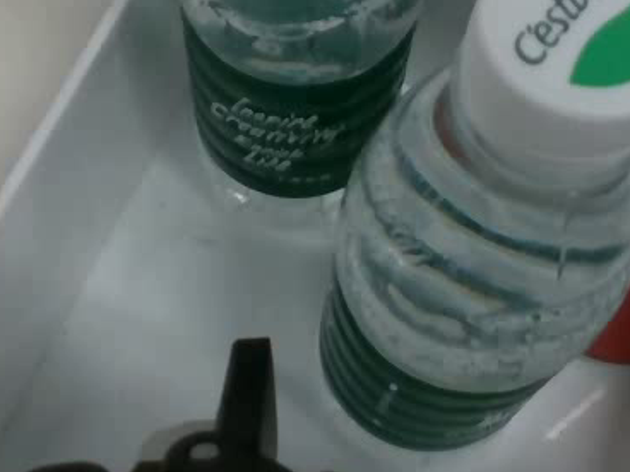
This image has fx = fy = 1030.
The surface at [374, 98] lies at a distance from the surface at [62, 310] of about 4.6 inches.
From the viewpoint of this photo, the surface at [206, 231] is 13.0 inches away.
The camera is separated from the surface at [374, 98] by 10.2 inches.
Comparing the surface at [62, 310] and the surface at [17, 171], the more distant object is the surface at [62, 310].
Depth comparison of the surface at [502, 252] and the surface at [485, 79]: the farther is the surface at [502, 252].
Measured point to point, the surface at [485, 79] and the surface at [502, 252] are 1.5 inches apart.
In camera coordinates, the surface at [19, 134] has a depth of 13.6 inches.
